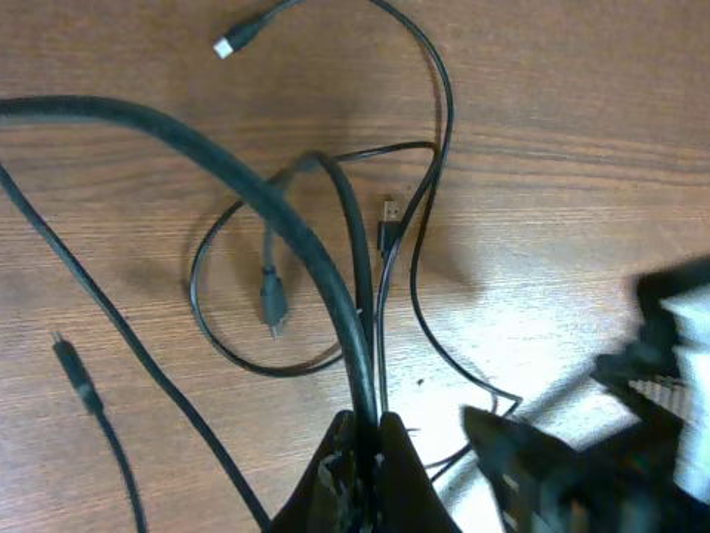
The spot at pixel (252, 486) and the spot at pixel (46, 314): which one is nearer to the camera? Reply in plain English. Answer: The spot at pixel (46, 314) is nearer the lens.
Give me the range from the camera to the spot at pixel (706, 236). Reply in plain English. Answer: That's 39 cm.
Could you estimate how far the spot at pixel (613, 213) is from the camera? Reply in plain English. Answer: 35 cm or so.
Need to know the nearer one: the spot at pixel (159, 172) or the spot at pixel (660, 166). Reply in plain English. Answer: The closer one is the spot at pixel (159, 172).
